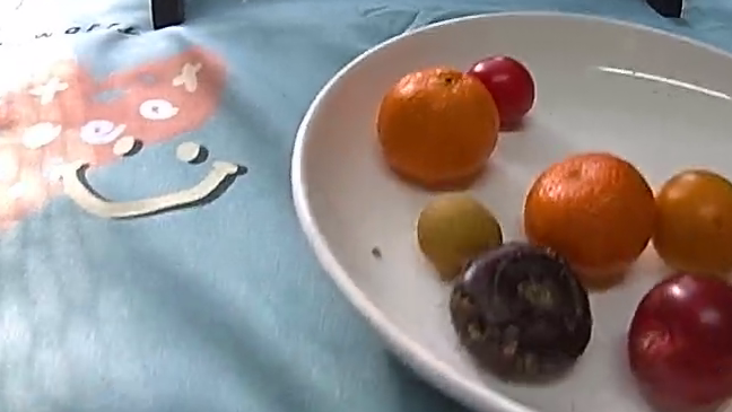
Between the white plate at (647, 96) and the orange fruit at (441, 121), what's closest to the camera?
orange fruit
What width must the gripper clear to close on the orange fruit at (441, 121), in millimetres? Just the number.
45
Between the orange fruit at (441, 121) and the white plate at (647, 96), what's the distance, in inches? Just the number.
5
